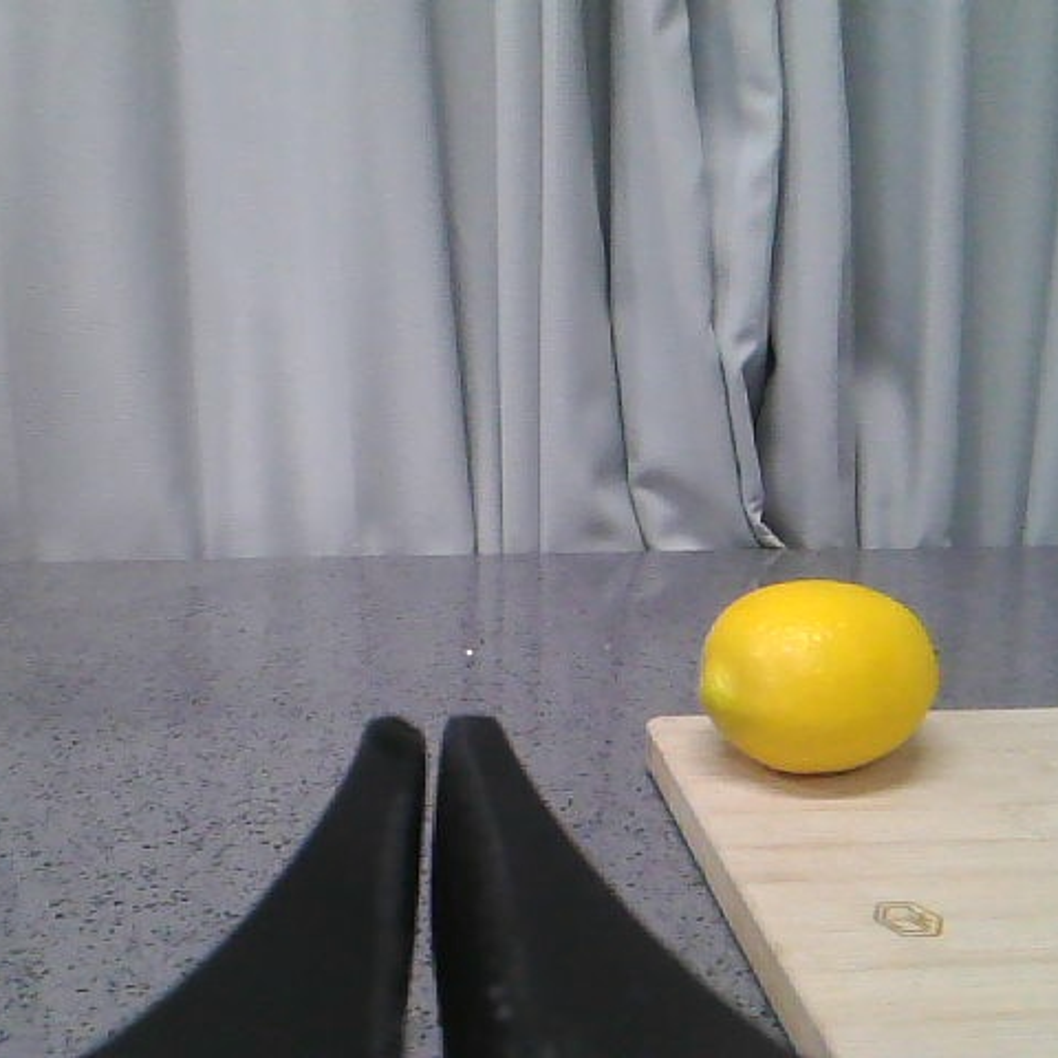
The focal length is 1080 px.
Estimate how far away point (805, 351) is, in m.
0.71
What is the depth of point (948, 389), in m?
0.73
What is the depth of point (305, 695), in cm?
50.3
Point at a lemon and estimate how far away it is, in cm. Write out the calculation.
Position in the image: (821, 673)
Edges: (702, 676), (937, 676)
Apparent span = 937 - 702 = 235 px
Real span ≈ 7.7 cm
Distance from the camera = focal length · real span / apparent span = 1080 · 7.7 / 235 = 35.4 cm
